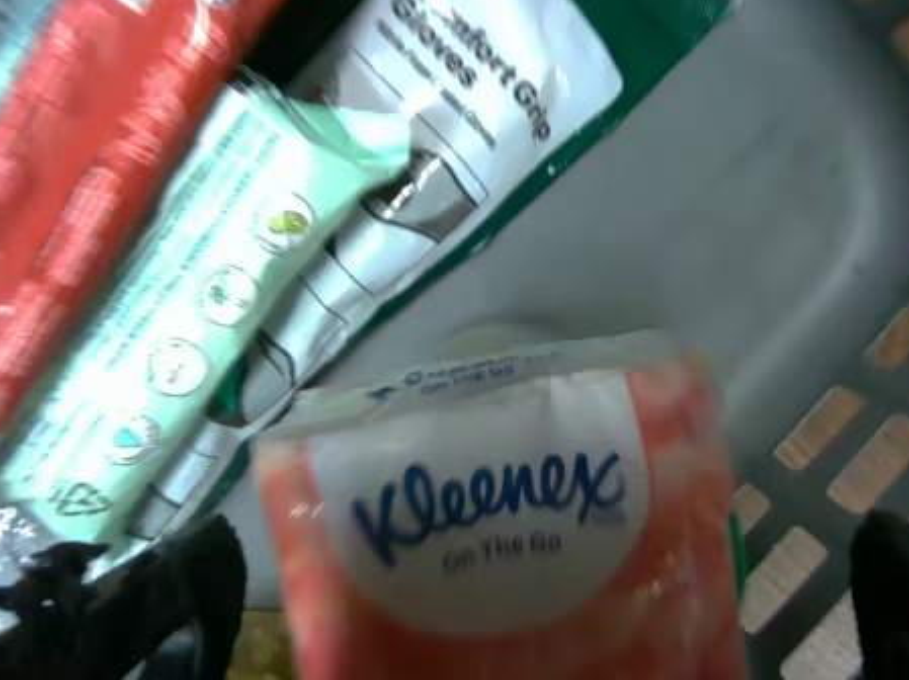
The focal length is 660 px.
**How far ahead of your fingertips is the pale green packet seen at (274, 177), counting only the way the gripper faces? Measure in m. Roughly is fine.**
0.06 m.

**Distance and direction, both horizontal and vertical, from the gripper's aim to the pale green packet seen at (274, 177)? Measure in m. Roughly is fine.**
Left 0.06 m; up 0.04 m.

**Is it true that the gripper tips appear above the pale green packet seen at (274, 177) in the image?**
No.

